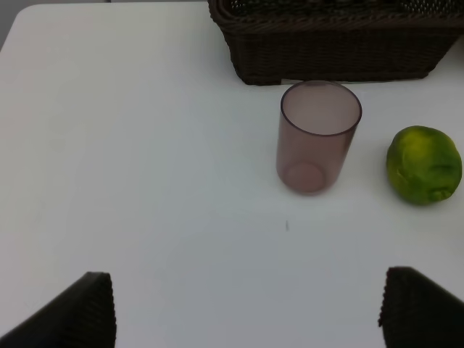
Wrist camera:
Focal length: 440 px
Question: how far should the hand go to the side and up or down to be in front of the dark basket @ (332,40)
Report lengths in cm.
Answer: Aiming the tool tip at the dark basket without moving forward requires 10.1 cm to the right and 2.5 cm up.

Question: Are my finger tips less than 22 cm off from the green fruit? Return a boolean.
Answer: false

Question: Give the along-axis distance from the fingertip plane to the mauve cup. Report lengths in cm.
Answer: In the gripper's forward direction, the gap from the tips to the mauve cup measures 28.3 cm.

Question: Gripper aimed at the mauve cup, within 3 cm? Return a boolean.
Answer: false

